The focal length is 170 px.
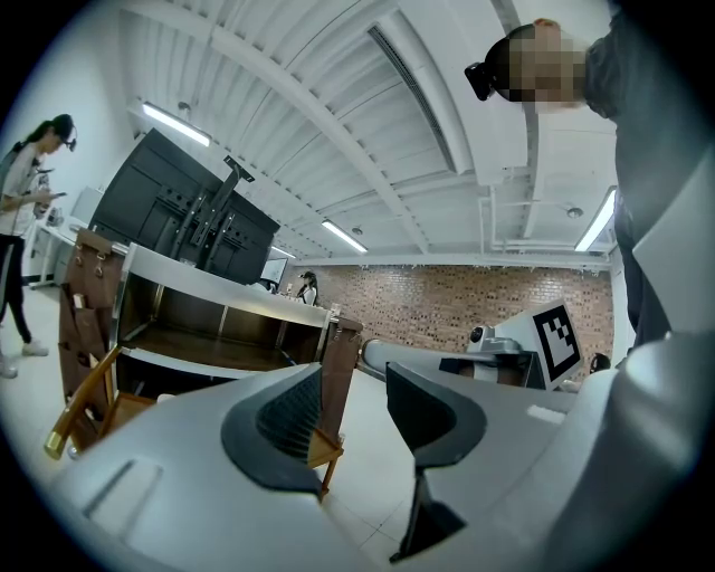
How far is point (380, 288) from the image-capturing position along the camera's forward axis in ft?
12.846

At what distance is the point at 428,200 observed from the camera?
2240 mm

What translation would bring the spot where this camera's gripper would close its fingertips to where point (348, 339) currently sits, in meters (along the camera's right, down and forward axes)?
(-0.057, 0.228, 0.732)

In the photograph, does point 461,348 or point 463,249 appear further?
point 463,249

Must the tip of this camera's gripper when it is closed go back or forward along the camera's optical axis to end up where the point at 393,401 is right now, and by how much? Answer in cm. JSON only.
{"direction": "back", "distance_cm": 2.1}

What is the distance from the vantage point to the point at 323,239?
4.602 m

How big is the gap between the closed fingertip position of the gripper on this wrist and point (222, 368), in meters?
0.628

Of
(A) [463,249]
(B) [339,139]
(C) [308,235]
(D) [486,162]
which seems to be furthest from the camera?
(C) [308,235]

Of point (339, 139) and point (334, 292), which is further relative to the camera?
point (334, 292)

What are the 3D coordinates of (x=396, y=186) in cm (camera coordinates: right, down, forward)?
(54.0, -138.5, 214.7)

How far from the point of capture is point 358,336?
2.930 ft

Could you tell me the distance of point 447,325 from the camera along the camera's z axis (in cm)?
280.8

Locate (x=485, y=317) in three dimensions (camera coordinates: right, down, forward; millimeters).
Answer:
(2197, 577, 2472)

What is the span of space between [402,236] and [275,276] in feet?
8.602

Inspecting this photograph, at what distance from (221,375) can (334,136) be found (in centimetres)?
206.0

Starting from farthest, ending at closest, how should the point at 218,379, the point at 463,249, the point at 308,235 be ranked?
1. the point at 308,235
2. the point at 463,249
3. the point at 218,379

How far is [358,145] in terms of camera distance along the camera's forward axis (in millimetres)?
1576

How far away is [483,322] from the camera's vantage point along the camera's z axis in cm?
247.1

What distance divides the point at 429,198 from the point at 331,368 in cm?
248.2

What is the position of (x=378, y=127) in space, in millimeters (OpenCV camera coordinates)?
(213, -1619, 1367)

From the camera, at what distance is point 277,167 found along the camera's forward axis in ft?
7.158

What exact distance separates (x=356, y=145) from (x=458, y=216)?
184.5 centimetres

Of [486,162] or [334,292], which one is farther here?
[334,292]

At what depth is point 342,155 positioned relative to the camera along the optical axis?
184.7cm

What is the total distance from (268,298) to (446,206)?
2653 mm

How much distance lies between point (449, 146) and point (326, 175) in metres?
1.781

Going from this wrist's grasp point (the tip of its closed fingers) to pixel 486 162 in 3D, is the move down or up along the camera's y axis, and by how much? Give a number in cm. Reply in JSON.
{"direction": "up", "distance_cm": 112.5}
